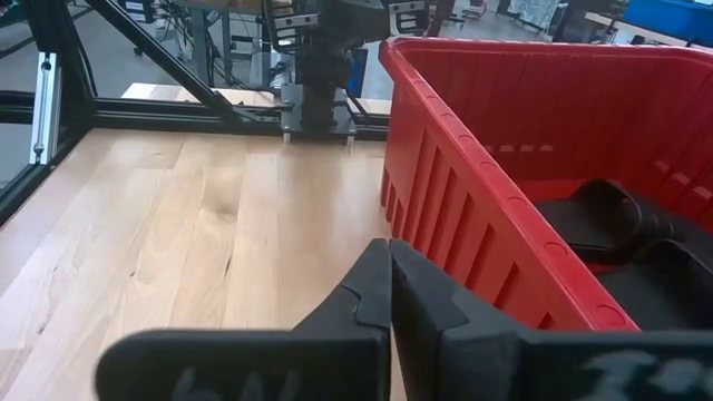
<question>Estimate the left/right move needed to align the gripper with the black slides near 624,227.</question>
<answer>Right 29.2 centimeters</answer>
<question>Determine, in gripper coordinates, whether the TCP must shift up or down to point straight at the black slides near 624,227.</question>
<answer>Down</answer>
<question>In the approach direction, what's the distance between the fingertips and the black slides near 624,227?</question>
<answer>27.4 centimeters</answer>
